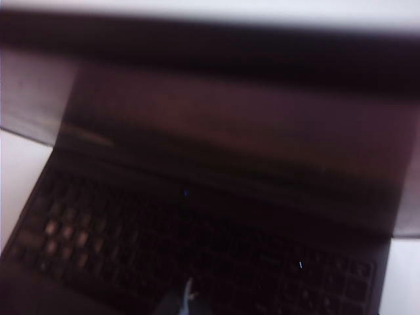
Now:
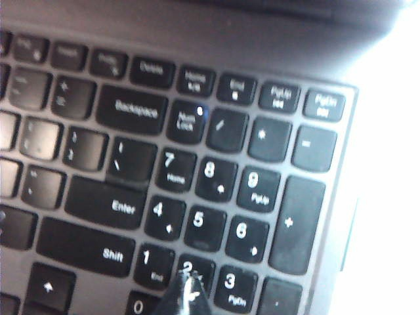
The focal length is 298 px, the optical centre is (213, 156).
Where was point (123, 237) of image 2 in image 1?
out of view
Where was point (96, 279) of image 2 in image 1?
out of view
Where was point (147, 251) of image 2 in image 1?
out of view
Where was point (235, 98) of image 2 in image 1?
[317, 259]
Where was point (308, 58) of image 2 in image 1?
[352, 246]
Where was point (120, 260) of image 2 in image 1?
out of view
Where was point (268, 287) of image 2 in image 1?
out of view
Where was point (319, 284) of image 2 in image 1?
out of view
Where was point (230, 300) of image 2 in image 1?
out of view
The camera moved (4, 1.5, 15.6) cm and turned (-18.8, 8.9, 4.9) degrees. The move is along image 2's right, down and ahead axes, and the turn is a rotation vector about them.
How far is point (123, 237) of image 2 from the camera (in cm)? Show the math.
Match in image 1: out of view, so can't triangulate
Depth ≈ 11.4 cm
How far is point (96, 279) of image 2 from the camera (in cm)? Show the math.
Match in image 1: out of view, so can't triangulate
Depth ≈ 11.6 cm
